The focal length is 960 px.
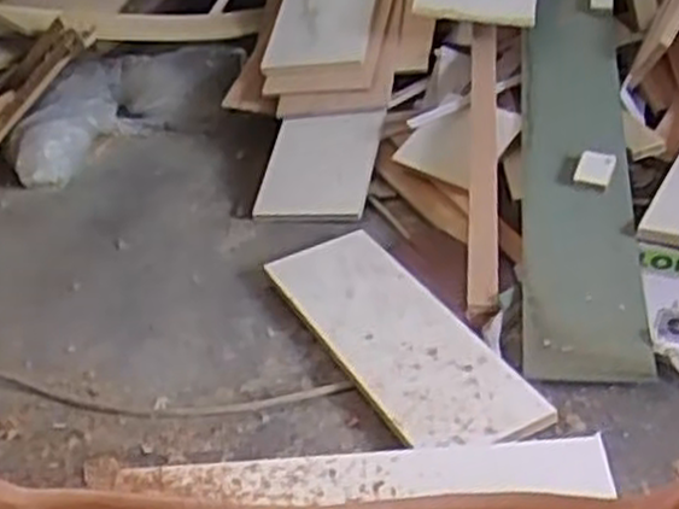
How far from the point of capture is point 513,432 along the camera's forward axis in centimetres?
106.8

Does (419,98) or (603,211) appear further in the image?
(419,98)

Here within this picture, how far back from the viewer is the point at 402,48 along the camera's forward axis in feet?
5.29

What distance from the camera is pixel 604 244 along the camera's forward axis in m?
1.28

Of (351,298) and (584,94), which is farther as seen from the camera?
(584,94)

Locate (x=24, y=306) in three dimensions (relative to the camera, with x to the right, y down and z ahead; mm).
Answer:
(-470, 78, 1441)

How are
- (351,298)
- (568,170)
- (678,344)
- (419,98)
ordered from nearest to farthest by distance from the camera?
(678,344), (351,298), (568,170), (419,98)

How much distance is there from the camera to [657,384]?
3.650 ft

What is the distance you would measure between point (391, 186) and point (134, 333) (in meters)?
0.46

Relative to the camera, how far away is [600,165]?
1.37 meters

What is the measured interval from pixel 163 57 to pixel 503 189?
0.78 meters

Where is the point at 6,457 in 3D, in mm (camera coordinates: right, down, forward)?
(-411, 251, 1191)

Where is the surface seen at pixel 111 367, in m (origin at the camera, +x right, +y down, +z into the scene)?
(-0.305, 0.151, 1.291)

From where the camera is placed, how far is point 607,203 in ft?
4.40

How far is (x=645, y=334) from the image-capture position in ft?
3.82

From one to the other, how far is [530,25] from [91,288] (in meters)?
0.81

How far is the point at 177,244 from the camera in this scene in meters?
1.51

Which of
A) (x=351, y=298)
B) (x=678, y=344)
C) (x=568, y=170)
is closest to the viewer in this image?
(x=678, y=344)

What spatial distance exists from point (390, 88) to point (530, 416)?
0.71 metres

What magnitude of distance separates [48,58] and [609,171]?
0.82 metres

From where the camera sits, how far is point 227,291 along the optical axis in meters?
1.39

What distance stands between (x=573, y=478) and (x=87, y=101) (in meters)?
1.30

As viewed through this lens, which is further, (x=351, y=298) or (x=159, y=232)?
(x=159, y=232)
